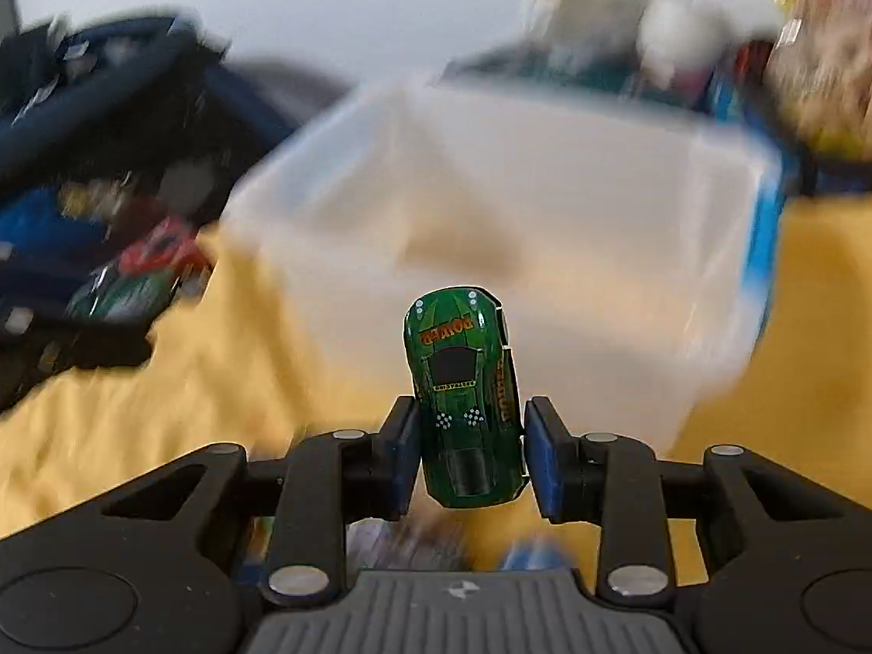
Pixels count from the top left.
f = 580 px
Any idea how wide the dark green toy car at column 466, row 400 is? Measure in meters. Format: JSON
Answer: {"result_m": 0.023}
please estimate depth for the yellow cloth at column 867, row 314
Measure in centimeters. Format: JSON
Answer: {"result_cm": 32.9}
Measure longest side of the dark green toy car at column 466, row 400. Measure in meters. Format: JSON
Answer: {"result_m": 0.053}
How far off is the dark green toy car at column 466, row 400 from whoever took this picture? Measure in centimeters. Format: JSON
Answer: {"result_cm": 13.0}
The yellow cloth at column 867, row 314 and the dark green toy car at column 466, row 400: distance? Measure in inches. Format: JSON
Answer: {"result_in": 13.2}
